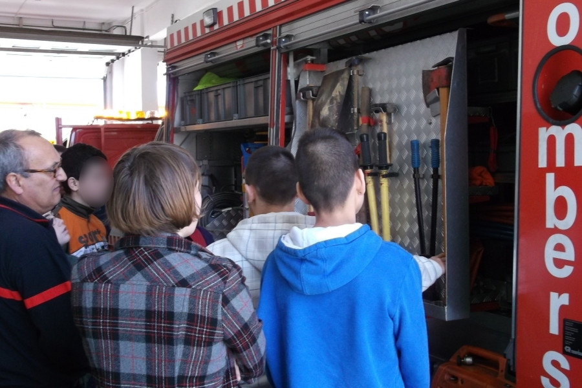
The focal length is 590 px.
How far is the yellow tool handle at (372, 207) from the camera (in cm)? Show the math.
Endpoints: (369, 175), (376, 233)
True size ≈ 29.1 cm
Size in the image = √((376 − 369)² + (233 − 175)²) = 58 px
Distance = focal length × true size ÷ size in the image = 590 × 29.1 ÷ 58 = 296.0 cm
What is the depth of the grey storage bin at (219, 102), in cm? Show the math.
Endpoints: (219, 85), (219, 121)
True size ≈ 28.9 cm
Size in the image = 121 − 85 = 36 px
Distance = focal length × true size ÷ size in the image = 590 × 28.9 ÷ 36 = 473.6 cm
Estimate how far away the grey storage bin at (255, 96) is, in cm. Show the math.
Endpoints: (253, 76), (253, 117)
True size ≈ 29.4 cm
Size in the image = 117 − 76 = 41 px
Distance = focal length × true size ÷ size in the image = 590 × 29.4 ÷ 41 = 423.1 cm
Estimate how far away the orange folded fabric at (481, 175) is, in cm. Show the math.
Endpoints: (469, 179), (493, 179)
True size ≈ 11.3 cm
Size in the image = 493 − 469 = 24 px
Distance = focal length × true size ÷ size in the image = 590 × 11.3 ÷ 24 = 277.8 cm
